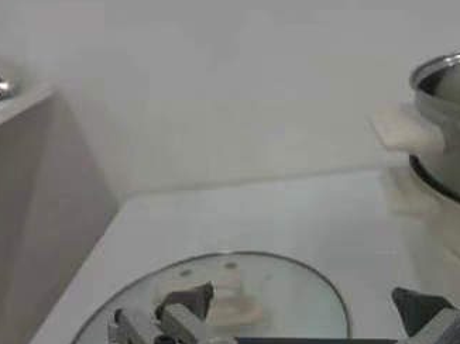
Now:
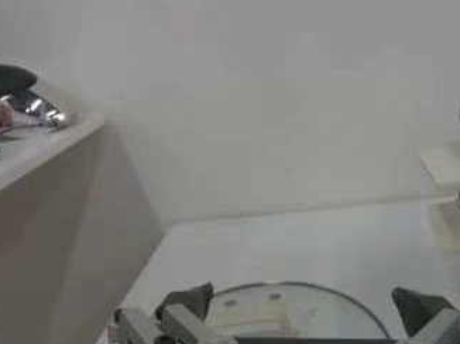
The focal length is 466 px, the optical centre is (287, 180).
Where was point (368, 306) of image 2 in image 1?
[323, 273]
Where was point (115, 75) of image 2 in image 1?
[61, 42]
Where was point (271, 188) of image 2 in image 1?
[228, 159]
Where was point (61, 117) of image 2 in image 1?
[4, 86]
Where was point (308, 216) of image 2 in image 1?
[265, 187]
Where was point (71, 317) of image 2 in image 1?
[24, 296]
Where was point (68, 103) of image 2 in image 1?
[12, 72]
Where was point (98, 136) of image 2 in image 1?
[46, 106]
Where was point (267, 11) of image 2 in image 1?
out of view
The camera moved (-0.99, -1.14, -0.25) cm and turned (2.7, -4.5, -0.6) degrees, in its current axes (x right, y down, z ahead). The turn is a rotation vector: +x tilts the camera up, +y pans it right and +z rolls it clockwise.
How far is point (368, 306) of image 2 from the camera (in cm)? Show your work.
Match in image 1: (323, 273)
Lens distortion: small
Without the rotation = (323, 273) rotated by (-2.7, 4.5, 0.6) degrees = (360, 298)
Shift in x = 360 − 368 = -8 px, too small to triangulate
Estimated depth ≈ 52.5 cm
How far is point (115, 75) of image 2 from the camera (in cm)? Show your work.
Match in image 1: (61, 42)
Lens distortion: small
Without the rotation = (61, 42) rotated by (-2.7, 4.5, 0.6) degrees = (108, 68)
Shift in x = 108 − 115 = -7 px, too small to triangulate
Estimated depth ≈ 72.8 cm
